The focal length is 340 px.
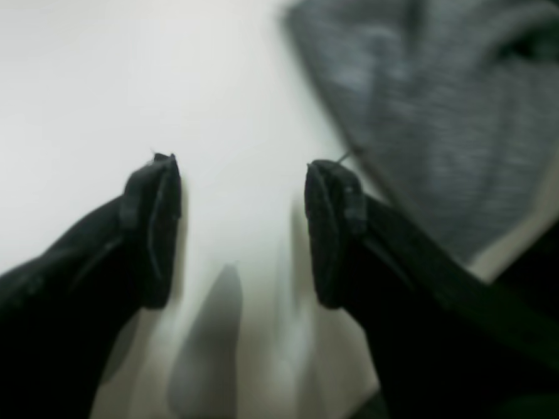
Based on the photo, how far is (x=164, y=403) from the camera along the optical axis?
0.119 meters

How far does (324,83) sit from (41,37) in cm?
11.5

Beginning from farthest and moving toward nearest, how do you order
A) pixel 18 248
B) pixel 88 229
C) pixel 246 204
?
1. pixel 246 204
2. pixel 18 248
3. pixel 88 229

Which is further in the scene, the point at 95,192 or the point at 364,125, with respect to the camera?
the point at 364,125

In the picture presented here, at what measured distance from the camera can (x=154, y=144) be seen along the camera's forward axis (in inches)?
4.96

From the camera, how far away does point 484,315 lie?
0.187 ft

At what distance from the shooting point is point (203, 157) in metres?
0.134

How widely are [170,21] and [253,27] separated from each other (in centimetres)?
3.7

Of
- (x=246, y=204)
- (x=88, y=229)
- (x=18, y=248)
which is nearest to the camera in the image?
(x=88, y=229)

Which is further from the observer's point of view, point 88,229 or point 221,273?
point 221,273

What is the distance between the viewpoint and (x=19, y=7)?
0.362ft

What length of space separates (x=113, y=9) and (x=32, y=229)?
0.088 meters

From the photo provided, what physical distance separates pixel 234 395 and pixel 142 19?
0.499 ft

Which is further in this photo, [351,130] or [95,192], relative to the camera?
[351,130]

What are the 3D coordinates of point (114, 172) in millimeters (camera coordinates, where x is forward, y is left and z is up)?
(118, 60, 13)

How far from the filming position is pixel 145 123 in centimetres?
12.6

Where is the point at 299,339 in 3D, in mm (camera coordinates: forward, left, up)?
(147, -8, -55)

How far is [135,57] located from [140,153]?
0.039m

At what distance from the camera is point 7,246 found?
100mm

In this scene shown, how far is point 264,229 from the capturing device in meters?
0.142

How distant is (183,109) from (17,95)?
57 millimetres

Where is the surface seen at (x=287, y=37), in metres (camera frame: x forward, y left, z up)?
(0.160, -0.003, 0.080)

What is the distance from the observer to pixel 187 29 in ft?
0.452
